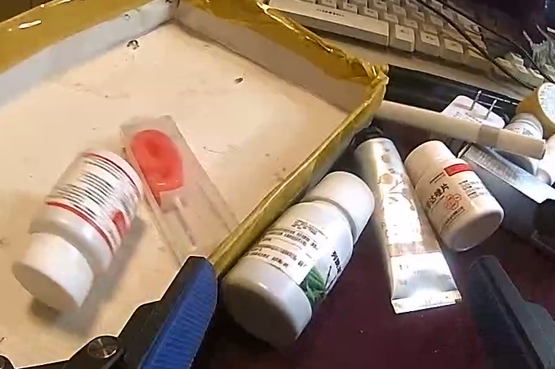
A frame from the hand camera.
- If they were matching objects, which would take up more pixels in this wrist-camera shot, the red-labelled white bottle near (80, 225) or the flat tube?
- the red-labelled white bottle
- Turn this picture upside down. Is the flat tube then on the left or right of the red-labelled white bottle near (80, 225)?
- left
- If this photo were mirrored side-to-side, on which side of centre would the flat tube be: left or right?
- left
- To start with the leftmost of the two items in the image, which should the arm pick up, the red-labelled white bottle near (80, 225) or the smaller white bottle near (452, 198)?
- the red-labelled white bottle
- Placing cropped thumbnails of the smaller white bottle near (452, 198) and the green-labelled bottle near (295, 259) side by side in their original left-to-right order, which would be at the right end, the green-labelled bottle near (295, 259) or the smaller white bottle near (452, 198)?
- the smaller white bottle
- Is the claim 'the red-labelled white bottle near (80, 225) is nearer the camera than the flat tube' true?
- yes
